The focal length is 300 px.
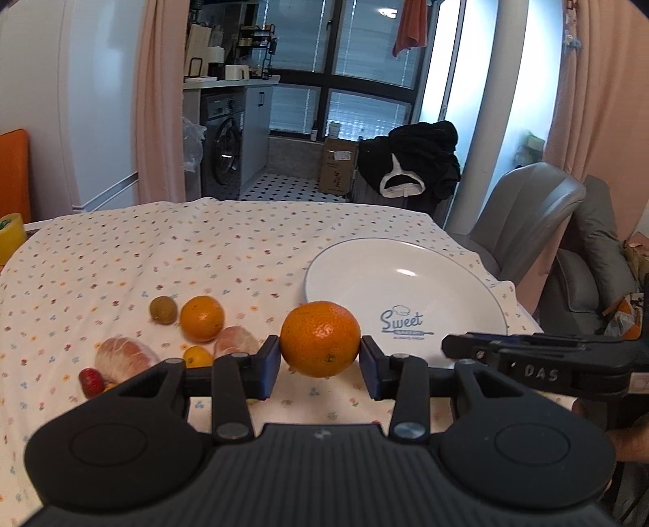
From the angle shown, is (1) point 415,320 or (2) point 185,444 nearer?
(2) point 185,444

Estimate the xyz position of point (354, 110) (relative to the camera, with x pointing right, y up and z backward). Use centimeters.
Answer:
(29.5, 146.5, -245.6)

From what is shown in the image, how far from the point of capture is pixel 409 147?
3.605ft

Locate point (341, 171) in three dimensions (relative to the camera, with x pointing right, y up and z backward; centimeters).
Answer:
(15.6, 81.6, -238.0)

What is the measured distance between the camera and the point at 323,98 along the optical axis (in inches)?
94.84

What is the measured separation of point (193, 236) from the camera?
384mm

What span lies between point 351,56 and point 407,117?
2.495ft

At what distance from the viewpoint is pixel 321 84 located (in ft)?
7.66

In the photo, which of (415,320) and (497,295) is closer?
(415,320)

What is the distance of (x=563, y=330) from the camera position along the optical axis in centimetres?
93.6

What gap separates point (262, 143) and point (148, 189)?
62.83 inches

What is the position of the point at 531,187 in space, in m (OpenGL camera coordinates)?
(0.788, 0.317, -0.902)

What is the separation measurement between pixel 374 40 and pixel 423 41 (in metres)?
0.81

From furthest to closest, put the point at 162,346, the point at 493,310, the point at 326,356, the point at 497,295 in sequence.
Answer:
the point at 497,295 → the point at 493,310 → the point at 162,346 → the point at 326,356

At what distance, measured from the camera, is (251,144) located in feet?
7.20

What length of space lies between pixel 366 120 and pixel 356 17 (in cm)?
102.0

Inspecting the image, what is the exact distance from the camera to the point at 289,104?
248.4cm

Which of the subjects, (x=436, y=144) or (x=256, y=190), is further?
(x=256, y=190)

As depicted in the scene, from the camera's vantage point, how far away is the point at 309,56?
2.21m

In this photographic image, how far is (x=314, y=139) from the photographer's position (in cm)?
257.4

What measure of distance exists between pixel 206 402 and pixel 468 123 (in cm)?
148.0

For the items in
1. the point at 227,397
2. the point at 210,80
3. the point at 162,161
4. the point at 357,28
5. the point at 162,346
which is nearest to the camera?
the point at 227,397

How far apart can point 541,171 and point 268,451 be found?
1254mm
